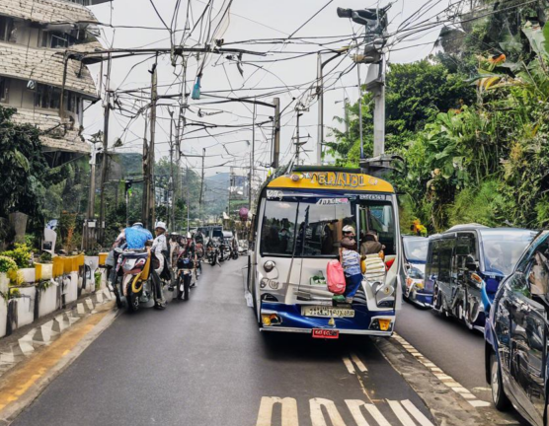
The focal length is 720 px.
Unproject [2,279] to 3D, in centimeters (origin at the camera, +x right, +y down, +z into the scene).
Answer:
(-424, 104, 1104)

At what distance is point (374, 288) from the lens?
10461mm

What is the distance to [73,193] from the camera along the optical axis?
56.3 m

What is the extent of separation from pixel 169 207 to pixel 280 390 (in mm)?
46516

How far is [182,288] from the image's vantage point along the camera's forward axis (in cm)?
1813

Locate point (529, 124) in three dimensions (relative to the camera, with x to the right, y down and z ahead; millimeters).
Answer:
(7292, -2533, 20866)

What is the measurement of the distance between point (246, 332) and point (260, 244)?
2360 millimetres

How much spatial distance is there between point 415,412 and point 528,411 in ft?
4.74

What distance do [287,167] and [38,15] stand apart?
3296 cm

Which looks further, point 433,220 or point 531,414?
point 433,220

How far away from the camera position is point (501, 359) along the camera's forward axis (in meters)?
7.05

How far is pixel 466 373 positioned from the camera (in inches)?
378

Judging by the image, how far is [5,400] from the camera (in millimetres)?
7176

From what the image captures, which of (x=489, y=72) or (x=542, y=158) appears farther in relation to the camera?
(x=489, y=72)

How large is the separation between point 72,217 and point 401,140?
20000 millimetres

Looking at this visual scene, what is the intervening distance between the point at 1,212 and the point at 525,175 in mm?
22002

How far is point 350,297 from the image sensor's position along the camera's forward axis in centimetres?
1038

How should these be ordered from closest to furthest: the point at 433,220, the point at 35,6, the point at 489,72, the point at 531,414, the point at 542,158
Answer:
the point at 531,414, the point at 542,158, the point at 489,72, the point at 433,220, the point at 35,6

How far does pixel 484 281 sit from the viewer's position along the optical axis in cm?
1277

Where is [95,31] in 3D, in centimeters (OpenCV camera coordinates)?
(-1029, -1047, 4067)

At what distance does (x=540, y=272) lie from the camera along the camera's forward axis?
21.3ft

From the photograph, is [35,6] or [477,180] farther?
[35,6]

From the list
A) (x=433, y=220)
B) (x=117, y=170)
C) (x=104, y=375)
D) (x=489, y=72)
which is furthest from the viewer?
(x=117, y=170)
